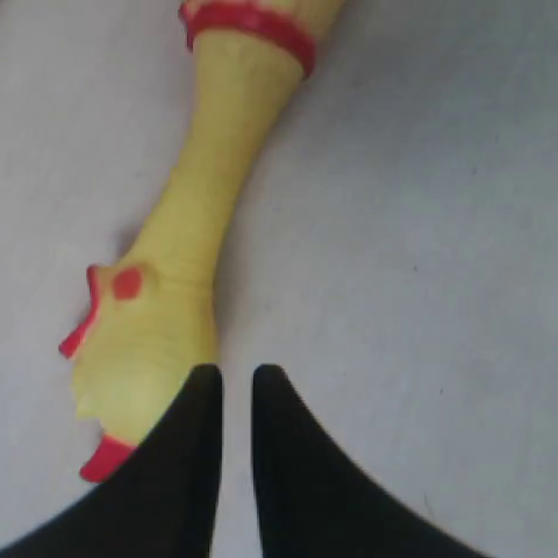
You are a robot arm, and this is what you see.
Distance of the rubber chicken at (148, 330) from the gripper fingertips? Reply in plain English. 2.9 inches away.
